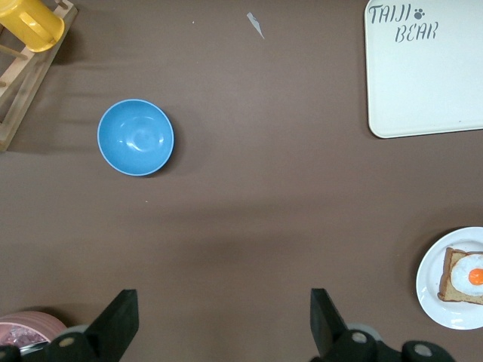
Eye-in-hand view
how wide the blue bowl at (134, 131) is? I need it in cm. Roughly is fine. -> 13
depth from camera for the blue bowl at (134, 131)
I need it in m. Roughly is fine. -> 0.55
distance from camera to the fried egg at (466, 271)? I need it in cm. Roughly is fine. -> 58
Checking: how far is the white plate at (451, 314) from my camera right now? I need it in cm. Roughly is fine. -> 60
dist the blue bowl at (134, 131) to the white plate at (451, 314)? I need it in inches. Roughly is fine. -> 29
